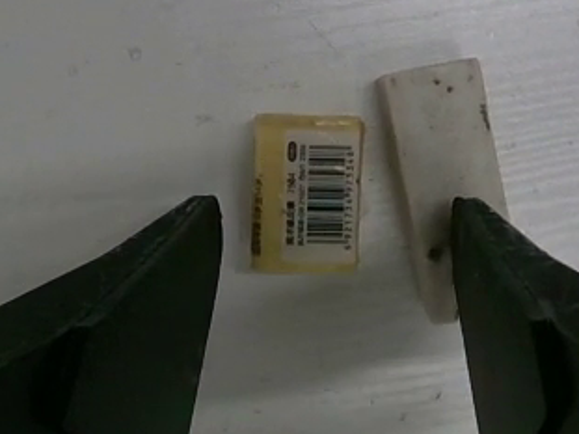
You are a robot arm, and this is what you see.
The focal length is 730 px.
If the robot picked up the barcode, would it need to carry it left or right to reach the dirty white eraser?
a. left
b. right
b

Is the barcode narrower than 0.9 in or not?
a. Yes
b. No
a

